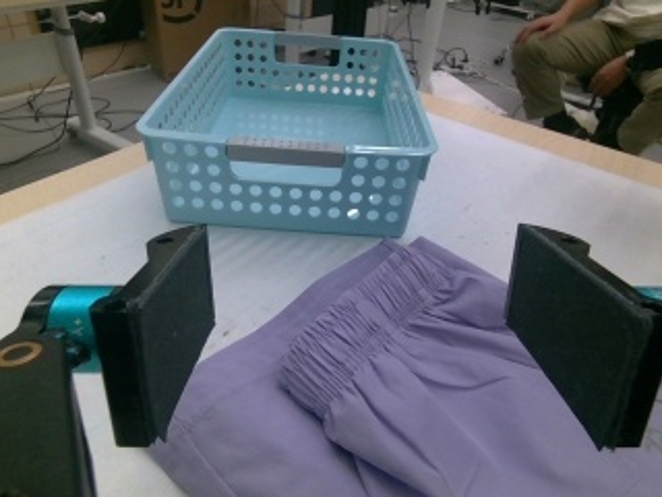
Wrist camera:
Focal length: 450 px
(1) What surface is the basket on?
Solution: It is on a white tabletop with a light wooden edge.
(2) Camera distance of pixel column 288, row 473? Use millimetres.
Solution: 190 mm.
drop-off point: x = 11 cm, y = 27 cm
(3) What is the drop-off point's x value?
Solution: The drop-off point's x value is 11 cm.
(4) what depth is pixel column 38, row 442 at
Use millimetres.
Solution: 48 mm.
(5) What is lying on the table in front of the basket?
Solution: Purple clothing with a gathered waistband
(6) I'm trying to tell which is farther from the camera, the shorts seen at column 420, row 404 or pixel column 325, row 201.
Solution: Pixel column 325, row 201.
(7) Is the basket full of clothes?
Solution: No, the basket looks empty.
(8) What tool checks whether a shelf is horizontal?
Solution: A spirit level
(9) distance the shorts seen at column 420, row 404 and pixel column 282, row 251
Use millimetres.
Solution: 171 mm.
